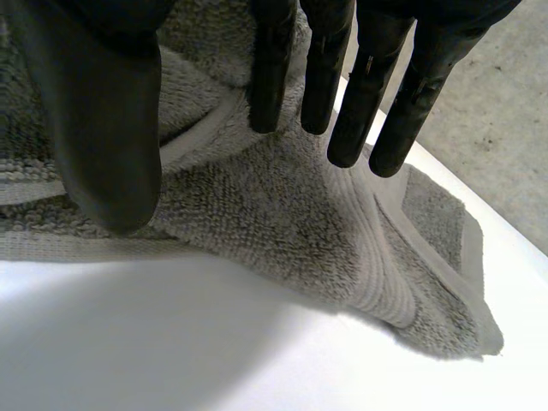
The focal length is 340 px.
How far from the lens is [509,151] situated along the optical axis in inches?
21.77

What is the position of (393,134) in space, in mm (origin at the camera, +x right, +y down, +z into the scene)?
(47, -26, 129)

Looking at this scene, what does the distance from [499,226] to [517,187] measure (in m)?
0.100

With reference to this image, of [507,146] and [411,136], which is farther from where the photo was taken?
[507,146]

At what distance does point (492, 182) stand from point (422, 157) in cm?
13.0

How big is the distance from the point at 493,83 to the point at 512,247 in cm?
27.7

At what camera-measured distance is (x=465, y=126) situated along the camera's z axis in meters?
0.585

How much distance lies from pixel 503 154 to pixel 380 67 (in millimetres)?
562

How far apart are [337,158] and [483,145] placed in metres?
0.546

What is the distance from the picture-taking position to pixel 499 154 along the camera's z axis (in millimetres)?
561

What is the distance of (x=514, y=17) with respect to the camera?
1.723 feet

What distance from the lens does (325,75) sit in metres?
0.141

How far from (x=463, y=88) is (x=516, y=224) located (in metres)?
0.248

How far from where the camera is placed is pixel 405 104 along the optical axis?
11.9 centimetres

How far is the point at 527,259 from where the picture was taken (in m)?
0.454

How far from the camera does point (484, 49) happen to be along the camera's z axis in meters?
0.554

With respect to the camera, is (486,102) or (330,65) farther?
(486,102)

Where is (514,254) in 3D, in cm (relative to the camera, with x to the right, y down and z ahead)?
(31.7, 6.8, 43.5)

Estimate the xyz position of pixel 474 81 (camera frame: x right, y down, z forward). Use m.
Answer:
(0.346, -0.205, 0.568)

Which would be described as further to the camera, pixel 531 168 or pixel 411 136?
pixel 531 168

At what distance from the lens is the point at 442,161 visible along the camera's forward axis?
615 millimetres
